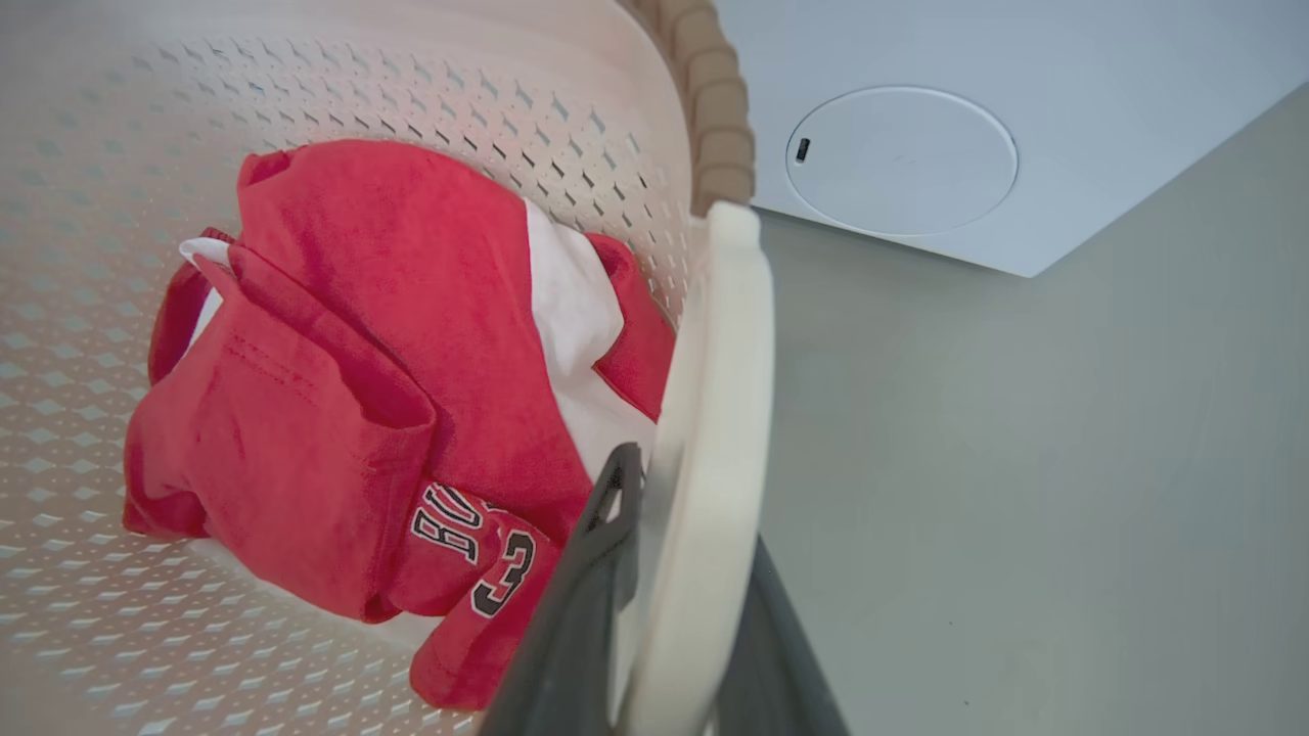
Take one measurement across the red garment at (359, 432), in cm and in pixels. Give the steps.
True size: about 16.2 cm
Edge pixels: (282, 587), (486, 179)
Size in pixels = sqrt((486 - 282)^2 + (587 - 179)^2) = 456 px
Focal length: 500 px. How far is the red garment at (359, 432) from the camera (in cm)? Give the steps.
Distance from the camera = focal length * true size / size in pixels = 500 * 16.2 / 456 = 17.8 cm
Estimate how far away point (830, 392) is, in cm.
30.1
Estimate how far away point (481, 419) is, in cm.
17.8
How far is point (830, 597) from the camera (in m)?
0.28
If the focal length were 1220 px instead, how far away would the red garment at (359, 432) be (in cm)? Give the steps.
Distance from the camera = focal length * true size / size in pixels = 1220 * 16.2 / 456 = 43.3 cm
